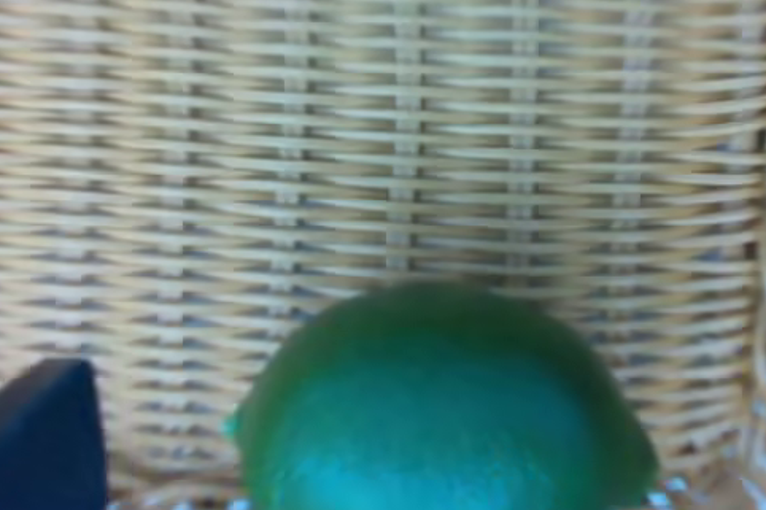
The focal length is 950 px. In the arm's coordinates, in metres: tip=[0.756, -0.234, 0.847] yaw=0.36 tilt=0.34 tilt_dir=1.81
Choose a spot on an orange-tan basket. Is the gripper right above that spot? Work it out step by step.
Orange-tan basket: pixel (580, 42)
Where the gripper would land: (436, 257)
Gap right in the image ≈ 0.034 m
Gap up in the image ≈ 0.051 m
Image right, in the arm's axes = (cos(yaw), sin(yaw)) = (cos(0.36), sin(0.36)) = (0.936, 0.352)
Image up, in the arm's axes = (-sin(yaw), cos(yaw)) = (-0.352, 0.936)
Move = gap right × image right + gap up × image up = 0.034 × (0.936, 0.352) + 0.051 × (-0.352, 0.936) = (0.014, 0.060) m
Target = tip + move = (0.756, -0.234) + (0.014, 0.060) = (0.770, -0.174) m
Length of the move = √(0.014² + 0.060²) = 0.062 m
Lined up (within 0.02 m)? 0.062 ≥ 0.02, so no
